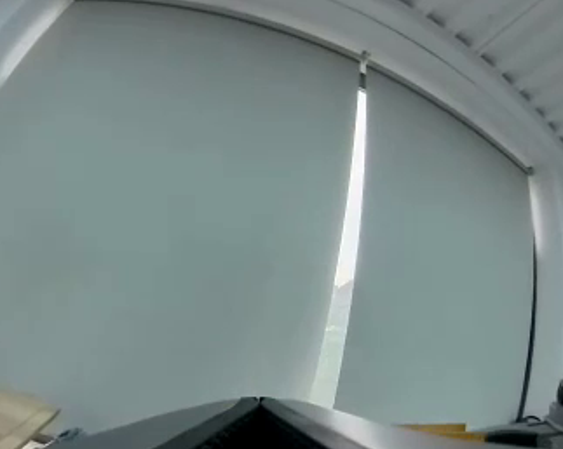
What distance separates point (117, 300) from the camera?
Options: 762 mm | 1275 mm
762 mm

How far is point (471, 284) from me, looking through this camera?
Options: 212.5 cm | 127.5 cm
127.5 cm

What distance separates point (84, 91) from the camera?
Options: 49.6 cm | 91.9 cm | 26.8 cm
91.9 cm

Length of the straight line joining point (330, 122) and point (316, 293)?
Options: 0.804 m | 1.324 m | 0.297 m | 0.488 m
0.804 m

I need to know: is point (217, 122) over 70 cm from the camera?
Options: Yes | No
Yes

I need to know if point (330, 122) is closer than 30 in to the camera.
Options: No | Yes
No

